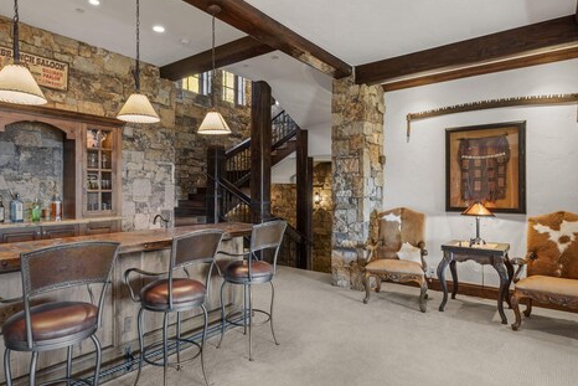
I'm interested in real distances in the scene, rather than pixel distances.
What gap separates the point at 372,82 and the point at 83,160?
3.76 metres

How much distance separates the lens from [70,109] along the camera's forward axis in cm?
417

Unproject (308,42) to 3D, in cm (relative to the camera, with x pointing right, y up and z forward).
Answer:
(20, 165, 407)

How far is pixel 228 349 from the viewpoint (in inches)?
114

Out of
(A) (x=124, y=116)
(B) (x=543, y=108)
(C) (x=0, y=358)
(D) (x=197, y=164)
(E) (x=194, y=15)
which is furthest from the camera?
(D) (x=197, y=164)

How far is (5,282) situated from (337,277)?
12.7 feet

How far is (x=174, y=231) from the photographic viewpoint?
10.0ft

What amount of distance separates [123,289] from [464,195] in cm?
406

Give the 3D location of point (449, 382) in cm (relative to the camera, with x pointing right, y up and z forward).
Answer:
(108, -129, 254)

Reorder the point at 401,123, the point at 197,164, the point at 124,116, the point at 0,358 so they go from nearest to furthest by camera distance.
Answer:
1. the point at 0,358
2. the point at 124,116
3. the point at 401,123
4. the point at 197,164

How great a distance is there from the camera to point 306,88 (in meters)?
6.04

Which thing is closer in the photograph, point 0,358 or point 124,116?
point 0,358

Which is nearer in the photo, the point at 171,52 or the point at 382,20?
the point at 382,20

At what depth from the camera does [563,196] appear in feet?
13.8

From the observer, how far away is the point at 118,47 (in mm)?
4560

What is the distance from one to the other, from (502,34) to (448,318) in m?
2.98

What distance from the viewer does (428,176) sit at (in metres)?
5.01

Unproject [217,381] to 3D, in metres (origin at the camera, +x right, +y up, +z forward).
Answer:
(-0.49, -1.28, 2.40)

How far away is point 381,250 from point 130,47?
4.12 metres

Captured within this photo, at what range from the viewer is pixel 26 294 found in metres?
1.51

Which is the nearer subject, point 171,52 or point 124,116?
point 124,116

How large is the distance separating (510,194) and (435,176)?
848 mm

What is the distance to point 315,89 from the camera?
6022 millimetres
